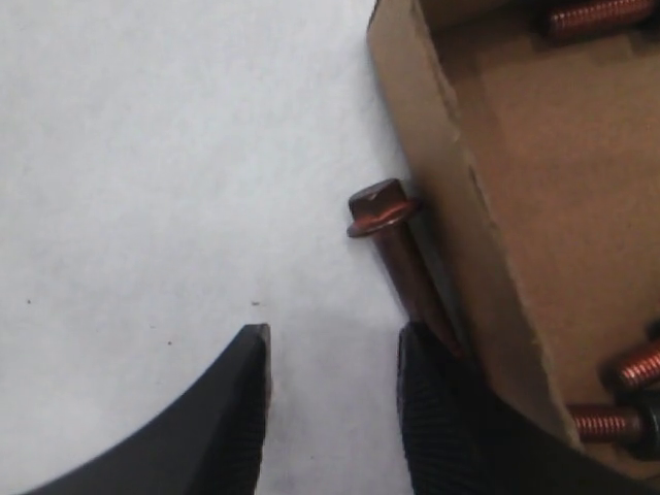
(1) What's the z-distance of the bolt at (x=402, y=259) from the camera?
Solution: Roughly 12.8 centimetres
(2) depth from camera for the spot at (x=399, y=377)
Solution: Roughly 12.4 centimetres
(3) Check if the spot at (x=253, y=441) is closer to camera than the spot at (x=183, y=268).
Solution: Yes
(4) depth from camera for the spot at (x=149, y=142)
Solution: Roughly 13.4 centimetres
(5) Give me the depth of the spot at (x=573, y=157).
Solution: Roughly 14.4 centimetres
(6) I want to know how far the spot at (x=547, y=57) is from the camera.
Solution: Roughly 14.0 centimetres
